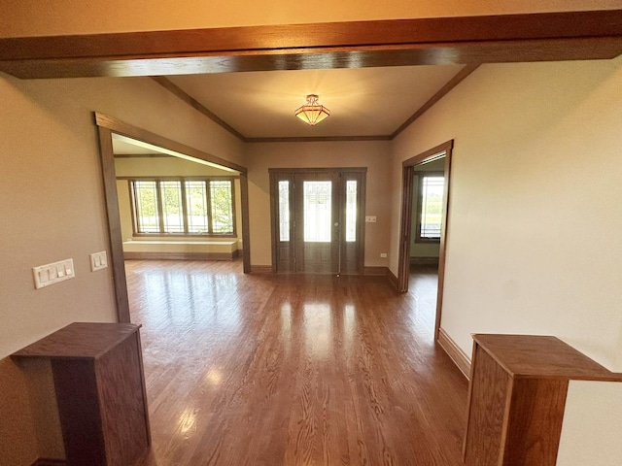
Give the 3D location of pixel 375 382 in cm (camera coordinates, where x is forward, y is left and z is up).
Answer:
(220, -56, -128)

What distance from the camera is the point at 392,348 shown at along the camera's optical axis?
2707 millimetres

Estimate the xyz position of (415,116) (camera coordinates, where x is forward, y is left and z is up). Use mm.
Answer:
(3539, -1444, 1605)

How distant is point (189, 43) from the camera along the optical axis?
3.57 feet

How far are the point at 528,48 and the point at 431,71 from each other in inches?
59.5

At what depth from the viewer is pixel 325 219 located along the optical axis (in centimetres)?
518

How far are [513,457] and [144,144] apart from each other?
10.5 feet

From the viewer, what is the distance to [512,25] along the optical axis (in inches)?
38.9

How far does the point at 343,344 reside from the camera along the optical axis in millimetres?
2766

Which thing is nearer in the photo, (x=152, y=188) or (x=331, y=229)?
(x=331, y=229)

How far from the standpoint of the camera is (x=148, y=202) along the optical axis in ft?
22.6

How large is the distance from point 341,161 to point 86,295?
14.2ft

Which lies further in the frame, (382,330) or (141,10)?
(382,330)

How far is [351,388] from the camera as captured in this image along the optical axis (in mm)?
2121

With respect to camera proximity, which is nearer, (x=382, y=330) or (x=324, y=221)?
(x=382, y=330)

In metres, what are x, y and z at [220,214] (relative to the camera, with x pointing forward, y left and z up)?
(6.93, 2.46, 0.51)

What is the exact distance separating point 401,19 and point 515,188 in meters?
1.31

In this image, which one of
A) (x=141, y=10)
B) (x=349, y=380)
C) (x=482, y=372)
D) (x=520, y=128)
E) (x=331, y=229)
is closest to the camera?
(x=141, y=10)

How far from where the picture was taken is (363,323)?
3.22 meters

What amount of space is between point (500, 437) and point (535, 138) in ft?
5.29

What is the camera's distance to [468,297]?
2.28m

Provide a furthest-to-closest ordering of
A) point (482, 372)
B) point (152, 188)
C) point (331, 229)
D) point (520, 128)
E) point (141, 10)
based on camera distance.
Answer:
point (152, 188), point (331, 229), point (520, 128), point (482, 372), point (141, 10)

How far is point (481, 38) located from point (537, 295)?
1.39 metres
